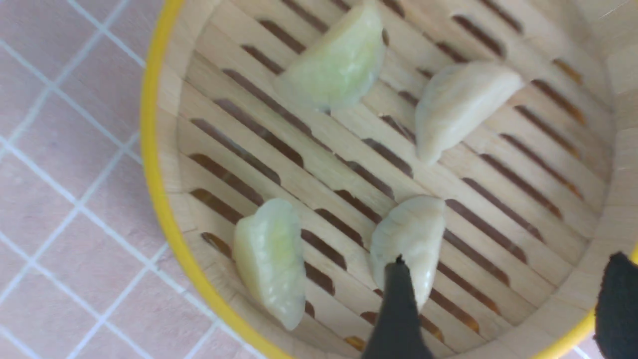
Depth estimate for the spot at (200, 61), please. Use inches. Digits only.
7.9
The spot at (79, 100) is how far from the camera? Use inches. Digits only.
8.8
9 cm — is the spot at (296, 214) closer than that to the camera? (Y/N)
N
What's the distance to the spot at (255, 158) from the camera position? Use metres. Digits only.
0.206
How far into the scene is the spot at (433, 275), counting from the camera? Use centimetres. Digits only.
19.5
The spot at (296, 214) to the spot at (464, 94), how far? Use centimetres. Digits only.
8.9
